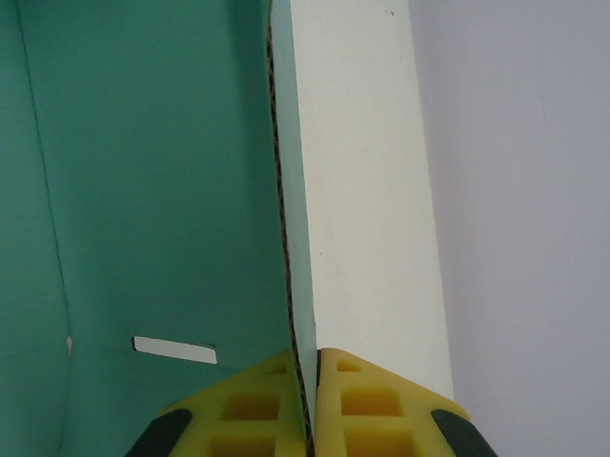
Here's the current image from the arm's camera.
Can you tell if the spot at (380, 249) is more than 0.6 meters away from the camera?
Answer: No
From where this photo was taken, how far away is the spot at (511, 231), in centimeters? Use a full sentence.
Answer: Measured from the camera, the spot at (511, 231) is 40.5 centimeters away.
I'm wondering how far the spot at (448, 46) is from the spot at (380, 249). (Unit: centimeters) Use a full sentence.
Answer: The spot at (380, 249) and the spot at (448, 46) sit about 24.2 centimeters from each other.
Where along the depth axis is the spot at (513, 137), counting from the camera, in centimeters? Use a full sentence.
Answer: The estimated depth of the spot at (513, 137) from the camera is 38.2 centimeters.
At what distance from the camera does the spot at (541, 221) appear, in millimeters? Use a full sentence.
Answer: The spot at (541, 221) sits 384 millimeters from the camera.
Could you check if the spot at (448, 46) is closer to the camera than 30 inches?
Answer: Yes
